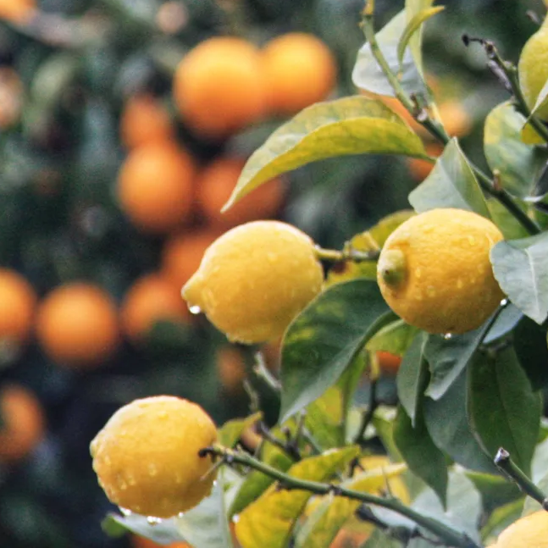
**What distance is the elongated leaf at (328, 140) from the camera at? Measure in inches.**
37.5 inches

**From where this photo was taken, how far away is point (252, 318)? Measure in inches.**
37.7 inches

**Report the depth value at point (231, 255). Measure in inches.**
37.5 inches

**distance from camera to point (271, 251)? Measure in inches.**
37.6 inches

**Estimate the camera's range to point (492, 425). Measure in inches.**
37.5 inches

**What's the 3D distance the elongated leaf at (328, 140) to point (231, 255)? Measure in inches.**
3.1 inches

